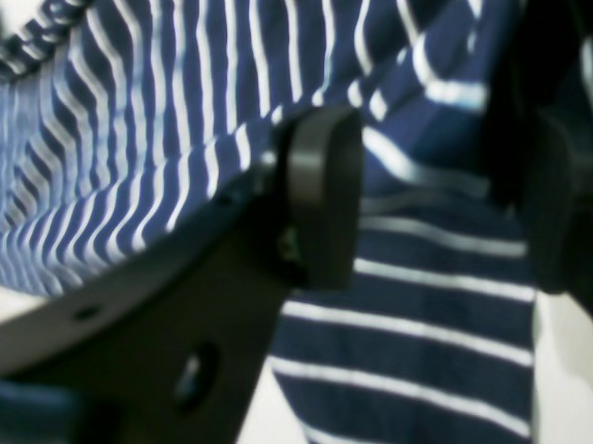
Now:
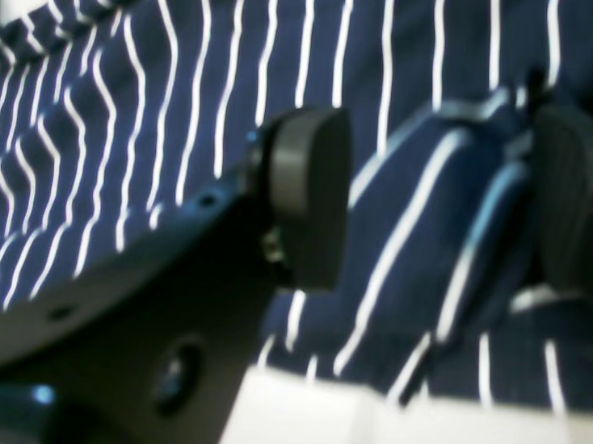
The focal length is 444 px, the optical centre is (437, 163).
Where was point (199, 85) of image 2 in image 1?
[156, 59]
